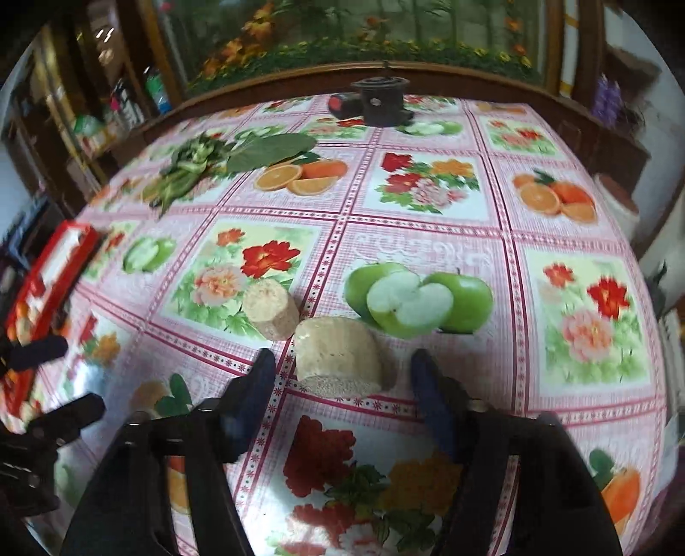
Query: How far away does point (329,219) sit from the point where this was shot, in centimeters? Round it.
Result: I'd estimate 19 centimeters.
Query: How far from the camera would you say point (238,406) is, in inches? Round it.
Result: Roughly 3 inches from the viewpoint.
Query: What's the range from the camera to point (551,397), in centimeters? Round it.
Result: Around 9 centimeters.
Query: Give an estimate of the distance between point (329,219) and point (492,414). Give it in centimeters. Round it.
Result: Approximately 16 centimeters.
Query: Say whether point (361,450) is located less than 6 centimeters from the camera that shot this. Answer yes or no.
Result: No.
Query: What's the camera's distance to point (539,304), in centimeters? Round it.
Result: Its depth is about 12 centimeters.
